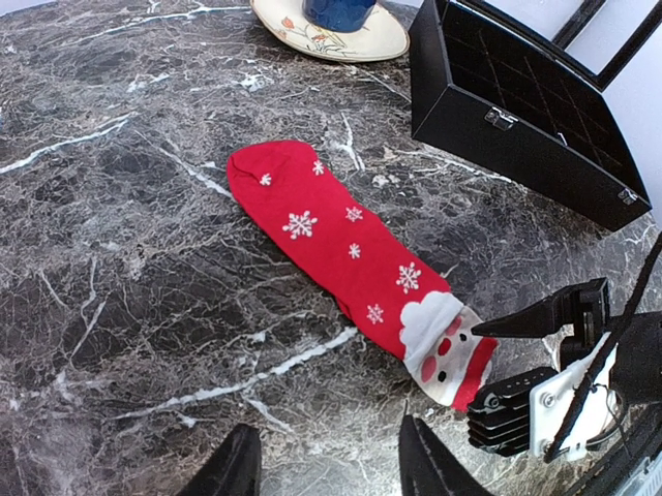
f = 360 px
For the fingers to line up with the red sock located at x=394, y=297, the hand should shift 5.0 cm to the right.
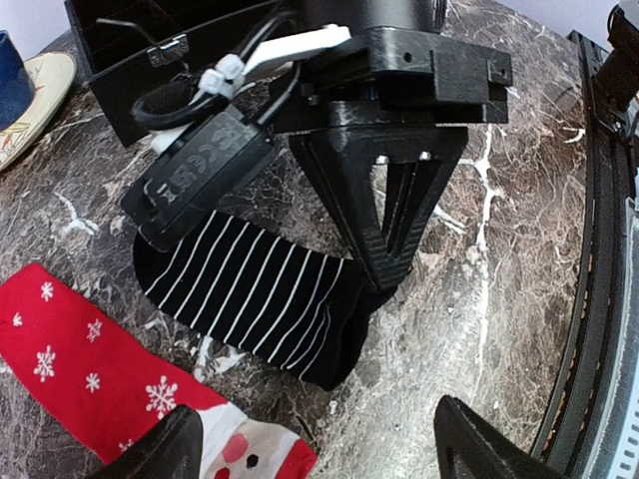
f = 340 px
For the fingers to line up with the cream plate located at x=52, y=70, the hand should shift 30.7 cm to the left.
